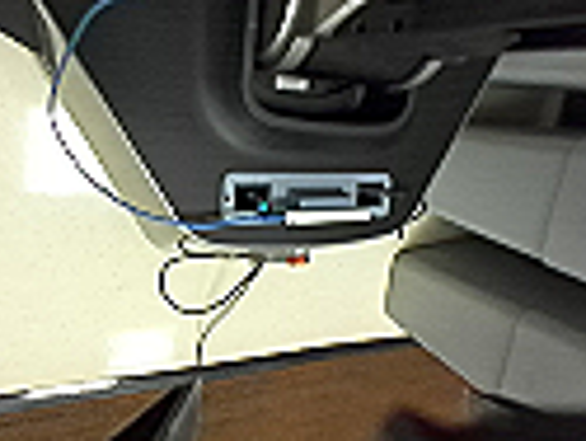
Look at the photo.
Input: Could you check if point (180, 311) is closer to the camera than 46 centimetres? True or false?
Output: false
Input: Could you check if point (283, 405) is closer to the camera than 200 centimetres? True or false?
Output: true
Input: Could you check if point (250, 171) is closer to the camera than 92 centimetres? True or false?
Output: true
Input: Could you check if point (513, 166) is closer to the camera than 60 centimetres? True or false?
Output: false
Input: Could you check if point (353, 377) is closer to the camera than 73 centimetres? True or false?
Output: false
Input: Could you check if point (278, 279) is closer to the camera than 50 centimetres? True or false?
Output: false
